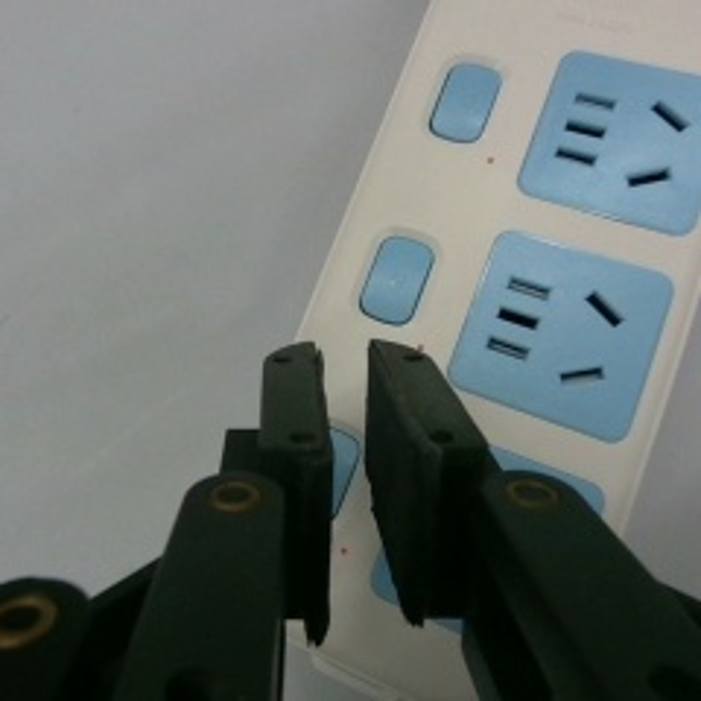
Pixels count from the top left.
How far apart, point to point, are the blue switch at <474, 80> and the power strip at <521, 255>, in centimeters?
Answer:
4.1
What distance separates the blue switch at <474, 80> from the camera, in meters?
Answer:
0.135
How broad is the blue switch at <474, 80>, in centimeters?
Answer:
1.1
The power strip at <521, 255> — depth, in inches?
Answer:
4.9
